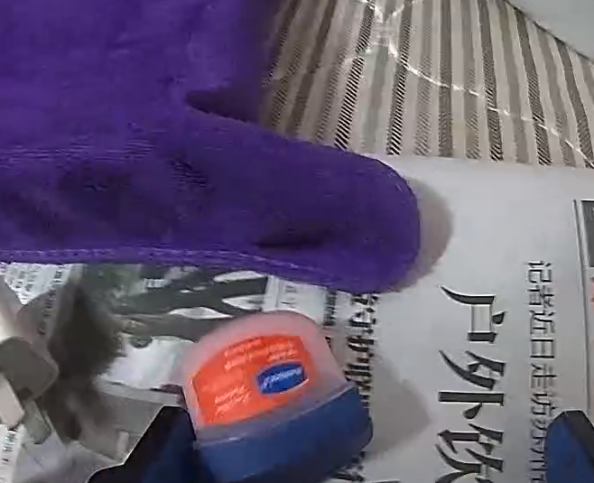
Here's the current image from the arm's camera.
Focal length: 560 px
[request] So how far away from us is the surface at [372, 363] in this picture?
[reply] The depth of the surface at [372, 363] is 0.13 meters.
[request] So how far away from us is the surface at [336, 329] in this picture?
[reply] The depth of the surface at [336, 329] is 0.13 meters.
[request] So how far away from us is the surface at [181, 476] in this picture?
[reply] The depth of the surface at [181, 476] is 0.10 meters.
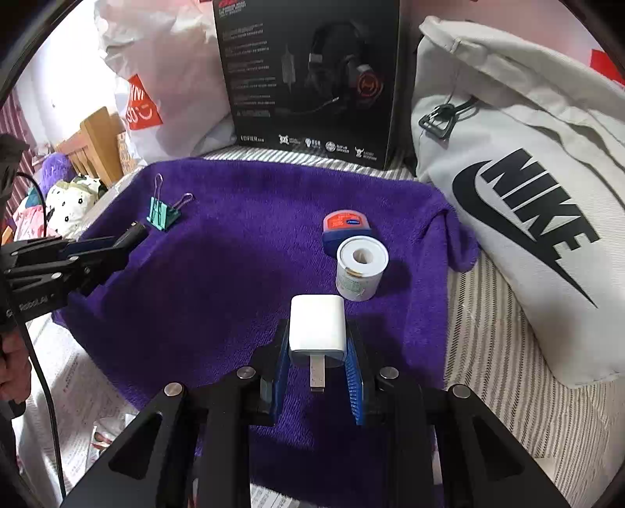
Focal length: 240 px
[request] So how far away from us is the surface at [304, 444] in this picture?
[reply] The depth of the surface at [304, 444] is 0.10 meters.
[request] So how far away from us is the surface at [285, 142] in this picture?
[reply] The depth of the surface at [285, 142] is 0.28 meters.
[request] So how far away from us is the surface at [325, 77] in this picture?
[reply] The depth of the surface at [325, 77] is 0.19 meters.
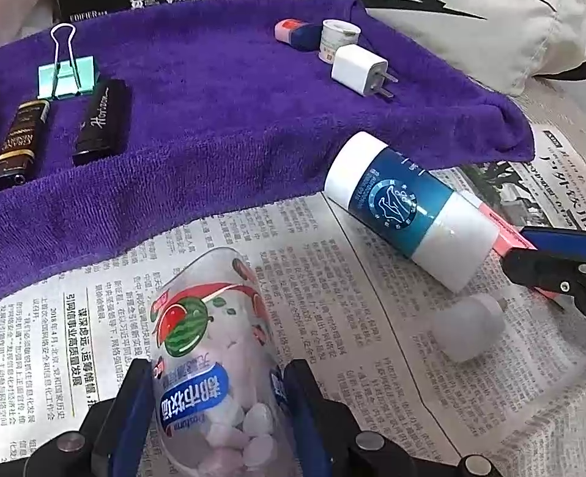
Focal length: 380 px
[request] So how far away from us is the surface at [409, 408] in this picture?
[reply] The depth of the surface at [409, 408] is 0.12 meters.
[request] So how far away from us is the surface at [333, 456] in this picture?
[reply] The depth of the surface at [333, 456] is 0.07 meters.
[request] So how far away from us is the surface at [55, 356] in this picture?
[reply] The depth of the surface at [55, 356] is 0.11 meters.
